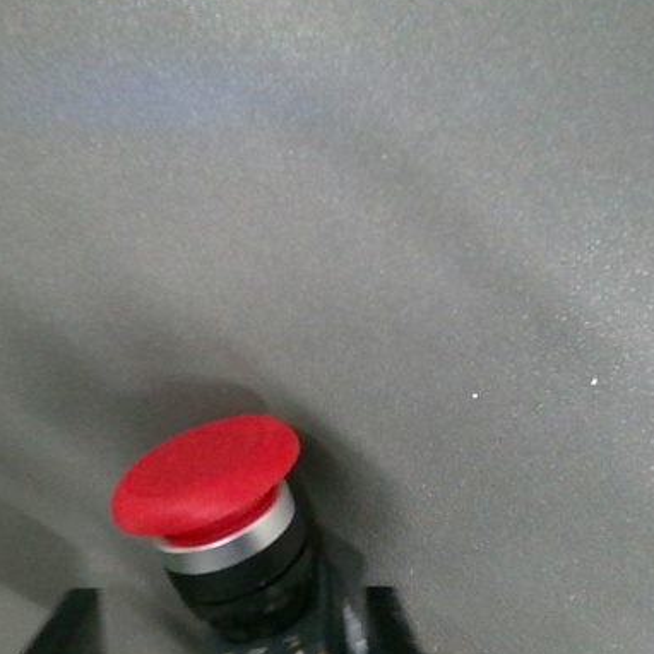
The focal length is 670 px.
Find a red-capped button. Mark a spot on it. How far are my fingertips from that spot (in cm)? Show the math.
Where the fingertips would meet: at (234, 646), depth: about 16.4 cm
Red-capped button: at (211, 478), depth: about 11.9 cm
Ahead = object depth - fingertip depth = 11.9 - 16.4 = -4.5 cm
Right of the fingertips: about -0.1 cm
Down from the fingertips: about -4.7 cm
Distance = sqrt(ahead^2 + right^2 + down^2) = sqrt((-4.5)^2 + (-0.1)^2 + (-4.7)^2) = 6.5 cm
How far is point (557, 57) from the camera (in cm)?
12.0
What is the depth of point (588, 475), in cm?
14.6
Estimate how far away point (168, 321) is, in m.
0.140
